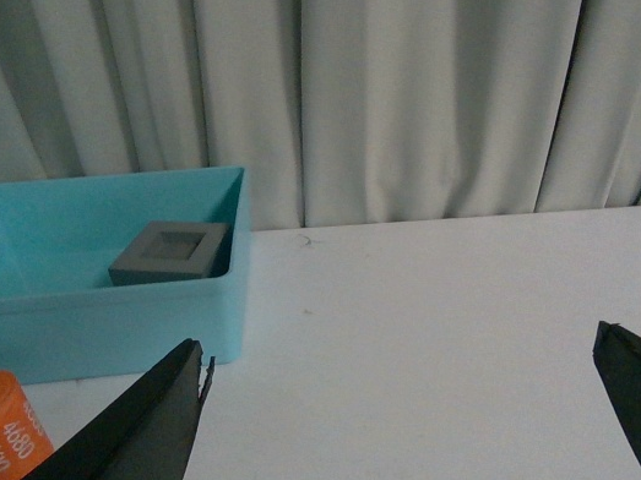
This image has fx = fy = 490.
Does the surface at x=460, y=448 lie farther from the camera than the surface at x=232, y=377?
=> nope
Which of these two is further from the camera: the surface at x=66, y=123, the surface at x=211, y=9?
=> the surface at x=66, y=123
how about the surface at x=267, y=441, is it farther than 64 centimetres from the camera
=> nope
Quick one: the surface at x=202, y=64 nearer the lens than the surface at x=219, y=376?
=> nope
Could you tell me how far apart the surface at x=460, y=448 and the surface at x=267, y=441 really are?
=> roughly 14.9 centimetres
